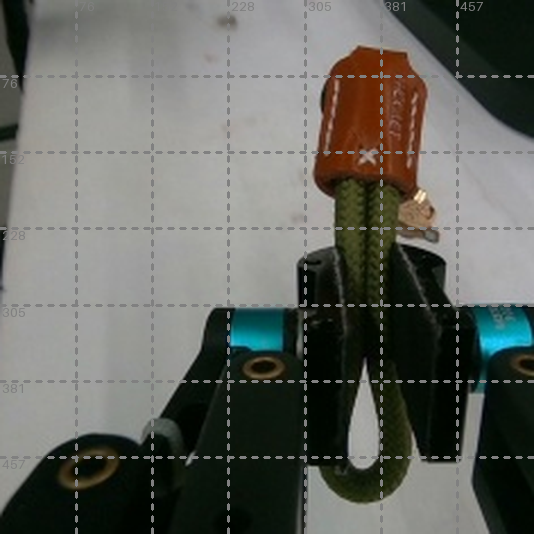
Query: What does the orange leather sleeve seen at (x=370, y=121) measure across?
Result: 0.019m.
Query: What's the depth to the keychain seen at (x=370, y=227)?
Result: 0.091m.
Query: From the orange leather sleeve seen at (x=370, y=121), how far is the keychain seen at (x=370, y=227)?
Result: 0.020m.
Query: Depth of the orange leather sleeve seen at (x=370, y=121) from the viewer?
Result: 0.092m.
